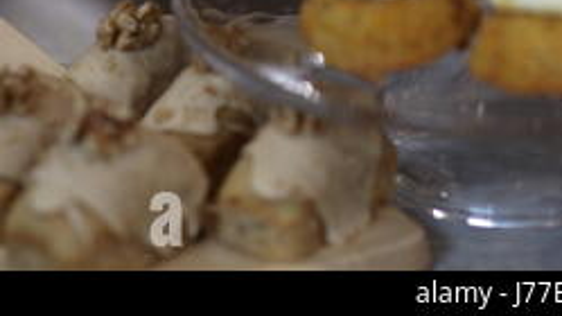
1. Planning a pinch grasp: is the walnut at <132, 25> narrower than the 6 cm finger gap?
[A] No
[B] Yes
[B] Yes
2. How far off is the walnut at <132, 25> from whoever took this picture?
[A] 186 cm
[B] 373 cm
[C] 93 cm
[C] 93 cm
